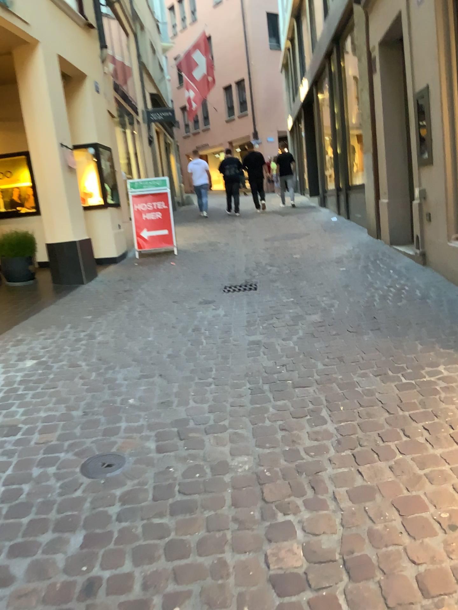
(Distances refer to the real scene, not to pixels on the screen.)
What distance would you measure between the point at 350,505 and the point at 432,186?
3.41 meters

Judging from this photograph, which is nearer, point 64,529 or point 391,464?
point 64,529

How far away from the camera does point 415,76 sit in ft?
14.3

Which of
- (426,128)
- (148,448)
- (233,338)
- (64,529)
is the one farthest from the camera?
(426,128)

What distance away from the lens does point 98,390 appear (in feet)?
9.68

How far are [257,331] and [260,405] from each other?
1.16m

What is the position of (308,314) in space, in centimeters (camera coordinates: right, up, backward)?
(62, -13, -393)

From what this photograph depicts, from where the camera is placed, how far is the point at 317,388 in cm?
268

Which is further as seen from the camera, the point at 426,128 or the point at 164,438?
the point at 426,128

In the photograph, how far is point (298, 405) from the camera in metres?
2.53

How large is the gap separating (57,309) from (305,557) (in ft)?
12.7

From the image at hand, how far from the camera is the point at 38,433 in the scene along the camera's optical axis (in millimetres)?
2492

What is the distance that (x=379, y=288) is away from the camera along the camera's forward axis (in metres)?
4.35

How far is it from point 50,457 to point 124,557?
2.58 feet

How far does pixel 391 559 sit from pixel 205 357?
198 centimetres

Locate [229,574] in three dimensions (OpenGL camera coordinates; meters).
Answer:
(0.00, -0.83, -1.53)

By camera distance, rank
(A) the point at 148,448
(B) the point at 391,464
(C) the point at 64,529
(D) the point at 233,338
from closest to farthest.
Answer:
1. (C) the point at 64,529
2. (B) the point at 391,464
3. (A) the point at 148,448
4. (D) the point at 233,338

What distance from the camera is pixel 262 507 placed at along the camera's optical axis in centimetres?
180

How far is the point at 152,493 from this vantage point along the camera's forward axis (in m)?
1.95

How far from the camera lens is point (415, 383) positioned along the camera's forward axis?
99.1 inches

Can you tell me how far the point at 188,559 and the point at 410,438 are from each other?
1015 mm

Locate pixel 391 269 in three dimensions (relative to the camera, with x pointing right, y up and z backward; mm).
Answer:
(1594, 284, -4957)
